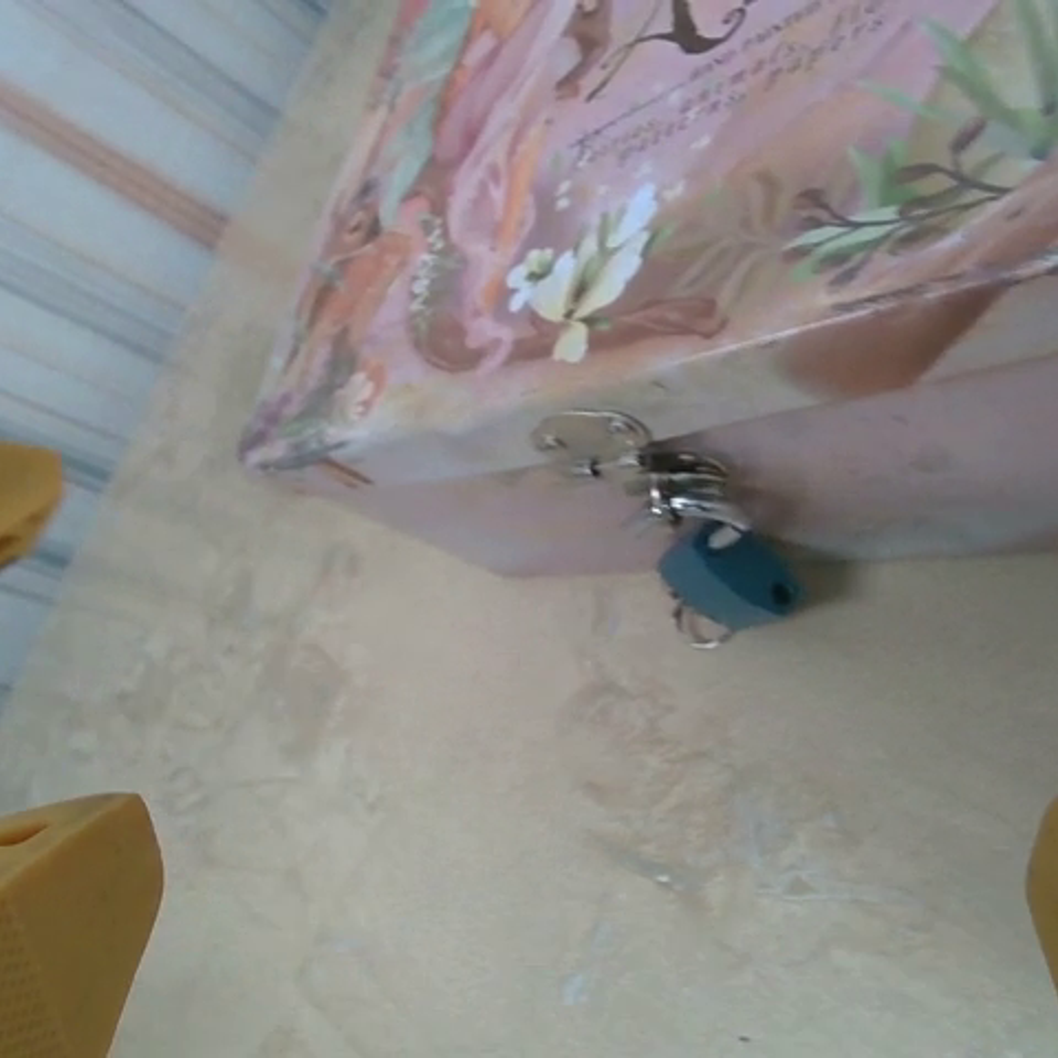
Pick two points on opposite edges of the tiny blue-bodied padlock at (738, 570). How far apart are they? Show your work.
True span ≈ 2.1 cm
Edges: (697, 612), (766, 543)
Apparent span = sqrt((766 - 697)^2 + (612 - 543)^2) = 98 px
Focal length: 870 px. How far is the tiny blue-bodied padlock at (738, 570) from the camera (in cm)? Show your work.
Distance from the camera = focal length * true span / apparent span = 870 * 2.1 / 98 = 18.6 cm
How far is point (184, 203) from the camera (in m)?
0.71
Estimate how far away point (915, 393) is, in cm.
11.2
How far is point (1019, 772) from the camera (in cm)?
14.9
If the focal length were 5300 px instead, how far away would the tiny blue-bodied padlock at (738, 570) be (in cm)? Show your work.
Distance from the camera = focal length * true span / apparent span = 5300 * 2.1 / 98 = 113.6 cm
